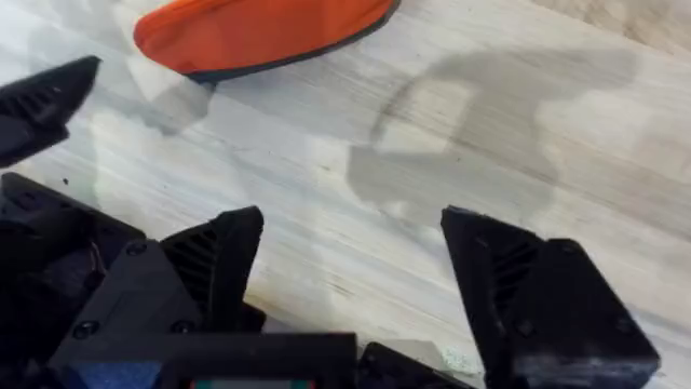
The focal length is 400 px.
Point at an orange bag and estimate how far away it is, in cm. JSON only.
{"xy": [219, 39], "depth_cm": 33.2}
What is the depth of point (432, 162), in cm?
39.2
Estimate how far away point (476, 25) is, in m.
0.35
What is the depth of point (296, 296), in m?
0.47
